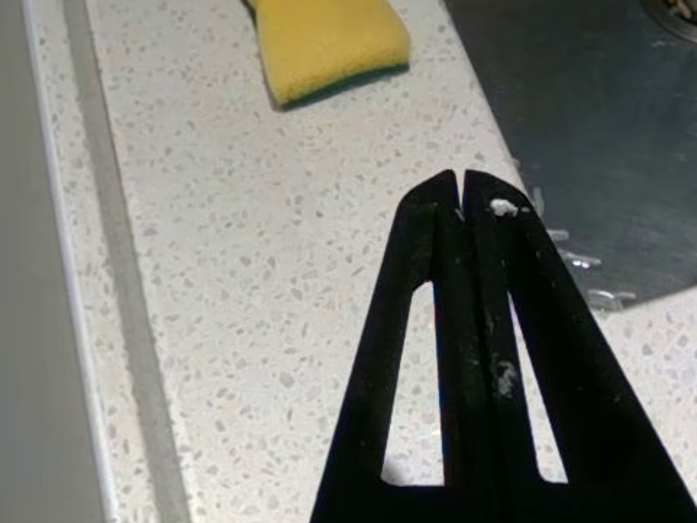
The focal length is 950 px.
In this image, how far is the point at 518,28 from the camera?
2.262ft

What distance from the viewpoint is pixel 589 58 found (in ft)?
2.20

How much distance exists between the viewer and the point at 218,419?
351 mm

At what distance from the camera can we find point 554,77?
660 mm

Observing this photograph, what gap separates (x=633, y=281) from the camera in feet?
1.92

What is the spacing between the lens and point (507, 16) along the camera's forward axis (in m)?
0.69
